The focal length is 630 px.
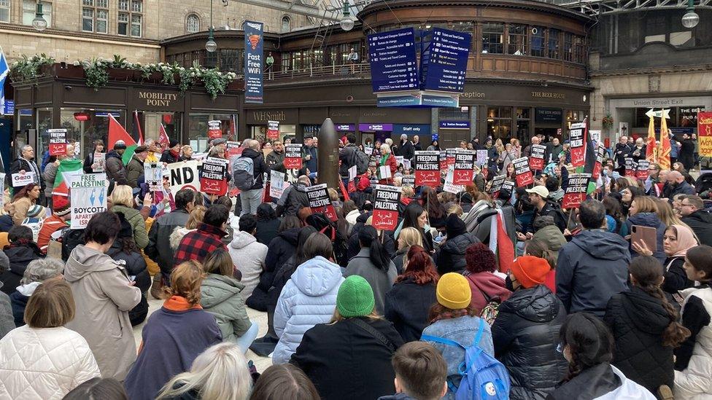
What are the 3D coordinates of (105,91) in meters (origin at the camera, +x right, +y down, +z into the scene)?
(-7.44, -3.23, 18.59)

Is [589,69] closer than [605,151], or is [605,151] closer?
[605,151]

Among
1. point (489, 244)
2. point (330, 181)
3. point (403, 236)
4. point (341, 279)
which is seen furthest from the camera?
point (330, 181)

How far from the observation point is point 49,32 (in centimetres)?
3716

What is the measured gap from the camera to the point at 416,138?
22.2 m

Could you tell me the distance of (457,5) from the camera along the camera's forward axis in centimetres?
2850

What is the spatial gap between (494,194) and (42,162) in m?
12.1

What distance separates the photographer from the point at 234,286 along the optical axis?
4.78 m

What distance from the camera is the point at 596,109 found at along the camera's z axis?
32.9 meters

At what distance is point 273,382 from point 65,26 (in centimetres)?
4087

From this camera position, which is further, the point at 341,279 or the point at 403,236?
the point at 403,236

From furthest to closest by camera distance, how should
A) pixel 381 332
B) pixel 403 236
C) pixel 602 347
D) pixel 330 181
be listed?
pixel 330 181, pixel 403 236, pixel 381 332, pixel 602 347

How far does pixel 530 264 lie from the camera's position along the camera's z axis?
174 inches

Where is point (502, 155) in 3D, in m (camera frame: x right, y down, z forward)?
(4.95, -1.51, 21.22)

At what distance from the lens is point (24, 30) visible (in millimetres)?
36188

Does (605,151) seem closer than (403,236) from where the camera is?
No

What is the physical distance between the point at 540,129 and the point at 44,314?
29.6 m

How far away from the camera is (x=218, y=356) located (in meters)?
2.80

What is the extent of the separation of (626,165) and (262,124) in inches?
997

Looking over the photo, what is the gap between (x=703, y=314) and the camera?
4469 millimetres

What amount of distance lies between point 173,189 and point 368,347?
25.9 ft

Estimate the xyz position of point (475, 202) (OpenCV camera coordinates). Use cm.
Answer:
(185, 3, 971)

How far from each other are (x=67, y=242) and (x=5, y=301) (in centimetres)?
263
